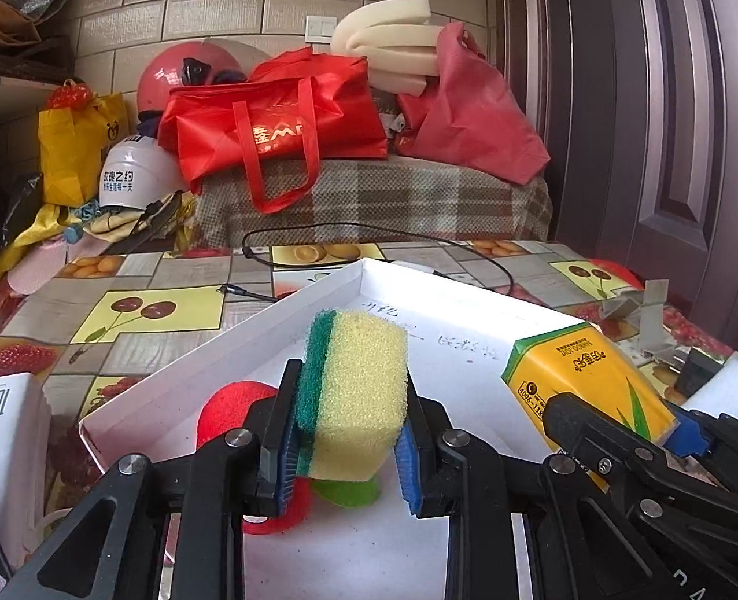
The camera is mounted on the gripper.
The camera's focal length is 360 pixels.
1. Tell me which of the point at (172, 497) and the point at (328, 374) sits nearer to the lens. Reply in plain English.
Checking the point at (172, 497) against the point at (328, 374), the one with less depth is the point at (172, 497).
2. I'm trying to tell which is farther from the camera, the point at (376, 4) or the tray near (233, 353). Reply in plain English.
Between the tray near (233, 353) and the point at (376, 4), the one that lies farther from the camera is the point at (376, 4).
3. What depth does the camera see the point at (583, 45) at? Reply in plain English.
The camera is separated from the point at (583, 45) by 0.559 m.
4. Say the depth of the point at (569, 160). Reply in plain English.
The point at (569, 160) lies at roughly 0.672 m from the camera.
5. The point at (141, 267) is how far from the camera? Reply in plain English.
Judging by eye, the point at (141, 267) is 0.406 m from the camera.
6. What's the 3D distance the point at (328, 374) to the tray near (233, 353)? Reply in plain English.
A string stretched from the point at (328, 374) to the tray near (233, 353) would measure 0.158 m.
